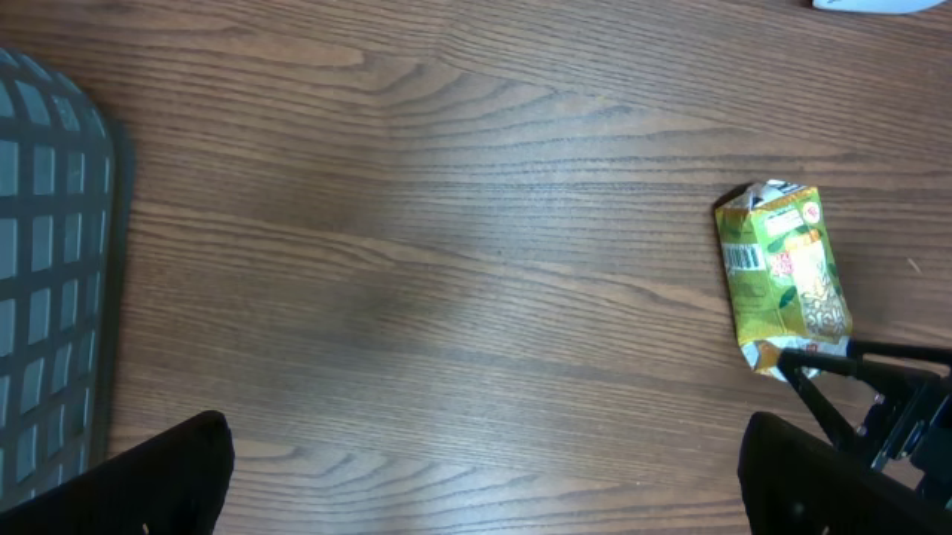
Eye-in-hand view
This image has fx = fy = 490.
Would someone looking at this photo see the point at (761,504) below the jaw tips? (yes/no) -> Yes
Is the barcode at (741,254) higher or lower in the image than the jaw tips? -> Higher
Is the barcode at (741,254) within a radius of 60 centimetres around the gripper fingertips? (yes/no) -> Yes
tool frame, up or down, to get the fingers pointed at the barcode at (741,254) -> Down
